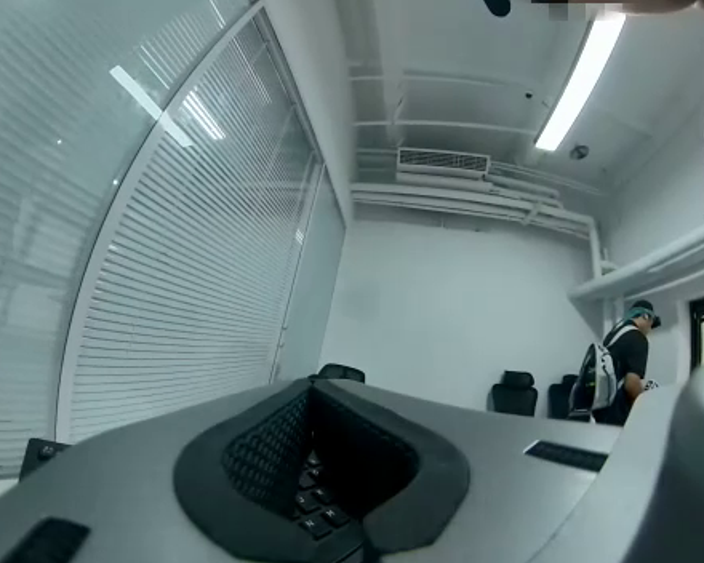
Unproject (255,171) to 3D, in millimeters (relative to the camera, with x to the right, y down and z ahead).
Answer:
(-373, -436, 842)

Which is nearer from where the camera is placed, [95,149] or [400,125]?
[95,149]

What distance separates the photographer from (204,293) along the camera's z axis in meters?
0.679

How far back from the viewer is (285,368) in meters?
1.448

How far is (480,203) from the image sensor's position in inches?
91.45

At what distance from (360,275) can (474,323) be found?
1.244 metres

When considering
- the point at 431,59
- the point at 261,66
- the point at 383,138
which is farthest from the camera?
the point at 383,138

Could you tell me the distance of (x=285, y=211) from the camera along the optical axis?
1161 millimetres

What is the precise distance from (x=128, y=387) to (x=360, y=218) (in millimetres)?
2541

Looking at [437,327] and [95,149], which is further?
[437,327]

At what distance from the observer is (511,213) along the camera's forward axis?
7.521 feet

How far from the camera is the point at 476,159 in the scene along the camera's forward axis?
194.7cm

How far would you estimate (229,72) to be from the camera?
0.560 m

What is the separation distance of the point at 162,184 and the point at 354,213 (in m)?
2.353

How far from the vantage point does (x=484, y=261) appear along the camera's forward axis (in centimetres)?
253.1

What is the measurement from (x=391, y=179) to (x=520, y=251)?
1.688 metres

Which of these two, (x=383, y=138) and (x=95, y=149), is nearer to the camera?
(x=95, y=149)

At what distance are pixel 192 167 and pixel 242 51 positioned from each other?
19.75 inches

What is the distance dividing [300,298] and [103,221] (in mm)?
1226

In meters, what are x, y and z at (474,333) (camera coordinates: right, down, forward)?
(1.224, 0.521, 2.341)

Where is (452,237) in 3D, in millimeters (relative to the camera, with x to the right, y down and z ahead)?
(1111, -470, 2609)

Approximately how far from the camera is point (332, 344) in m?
2.302

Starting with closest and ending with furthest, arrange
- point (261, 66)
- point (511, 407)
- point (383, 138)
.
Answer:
point (261, 66)
point (511, 407)
point (383, 138)
